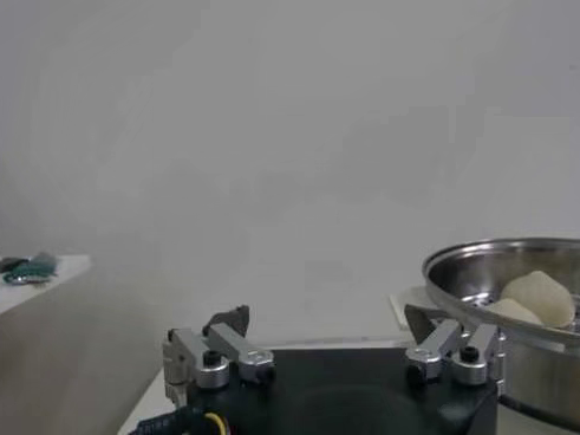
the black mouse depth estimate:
no black mouse in this image
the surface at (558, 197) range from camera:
0.652 m
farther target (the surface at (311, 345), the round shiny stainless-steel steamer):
the surface at (311, 345)
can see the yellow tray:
no
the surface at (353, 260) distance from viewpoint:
0.692 m
